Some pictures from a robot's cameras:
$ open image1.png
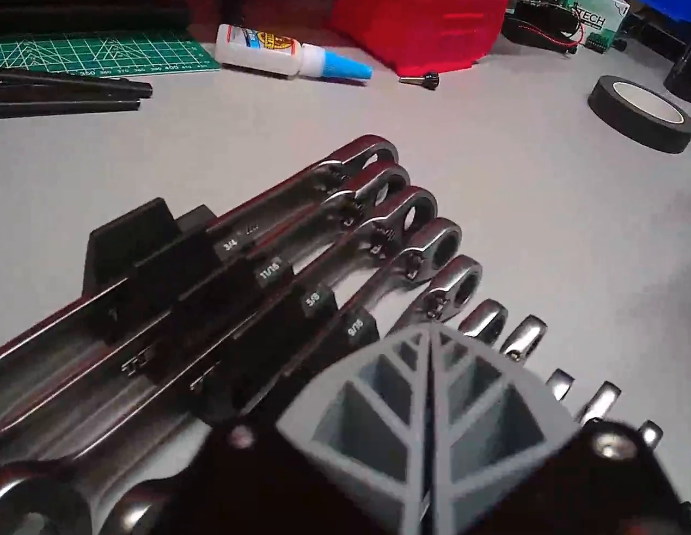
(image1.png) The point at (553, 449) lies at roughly 0.075 m from the camera.
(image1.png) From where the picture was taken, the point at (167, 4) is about 0.351 m away.
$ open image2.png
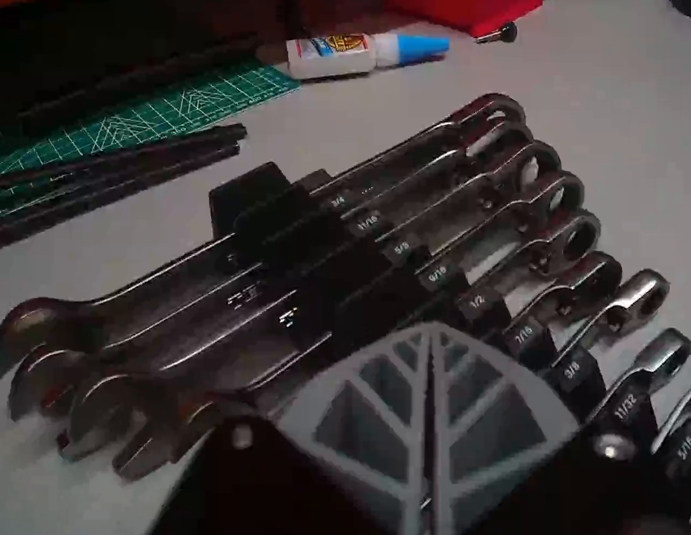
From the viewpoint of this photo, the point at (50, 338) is 0.170 m away.
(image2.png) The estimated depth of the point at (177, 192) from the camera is 0.265 m.
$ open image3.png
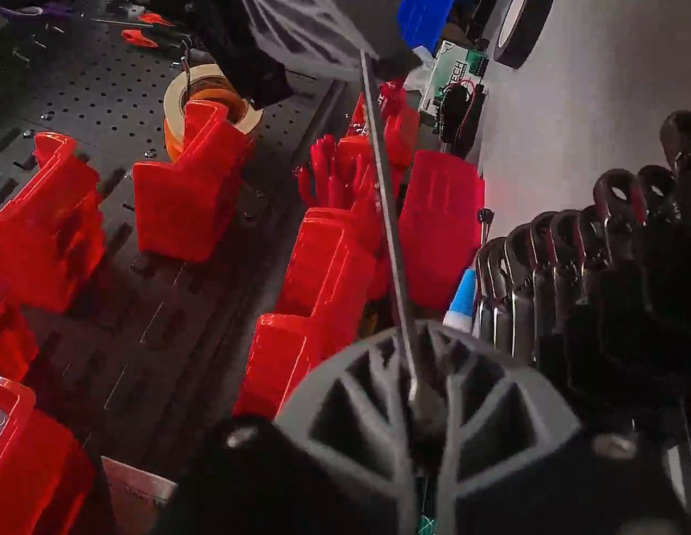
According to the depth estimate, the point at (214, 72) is 0.643 m from the camera.
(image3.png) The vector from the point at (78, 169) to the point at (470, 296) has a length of 0.359 m.
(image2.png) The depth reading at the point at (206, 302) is 0.180 m.
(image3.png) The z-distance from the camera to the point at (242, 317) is 0.602 m.
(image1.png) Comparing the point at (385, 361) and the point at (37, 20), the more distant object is the point at (37, 20).
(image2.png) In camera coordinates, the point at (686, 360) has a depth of 0.174 m.
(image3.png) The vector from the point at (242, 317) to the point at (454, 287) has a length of 0.243 m.
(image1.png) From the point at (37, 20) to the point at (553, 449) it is 0.368 m.
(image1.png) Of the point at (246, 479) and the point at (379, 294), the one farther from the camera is the point at (379, 294).
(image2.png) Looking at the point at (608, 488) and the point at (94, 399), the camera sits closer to the point at (608, 488).
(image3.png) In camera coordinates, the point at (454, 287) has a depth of 0.490 m.
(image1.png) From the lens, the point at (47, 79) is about 0.268 m away.
